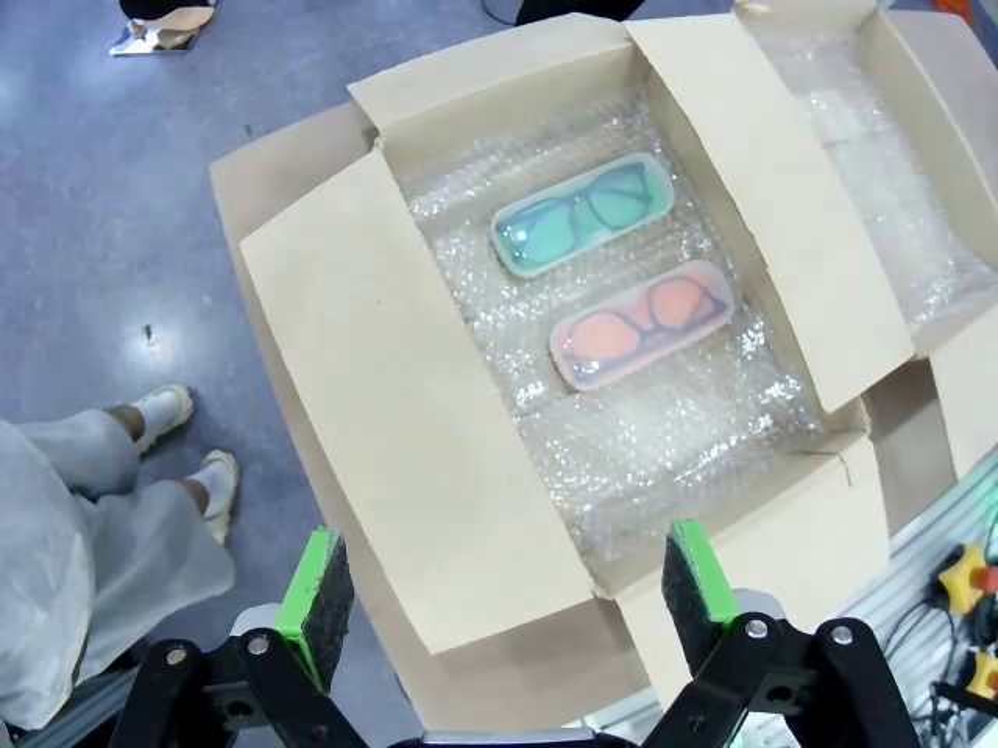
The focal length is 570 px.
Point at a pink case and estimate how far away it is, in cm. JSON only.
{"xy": [601, 343], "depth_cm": 46.7}
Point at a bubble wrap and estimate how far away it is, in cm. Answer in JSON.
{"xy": [632, 452], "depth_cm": 46.3}
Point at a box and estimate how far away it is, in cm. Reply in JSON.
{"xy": [438, 538], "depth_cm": 36.0}
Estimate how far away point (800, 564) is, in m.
0.370
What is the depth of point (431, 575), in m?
0.359
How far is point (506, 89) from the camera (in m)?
0.413
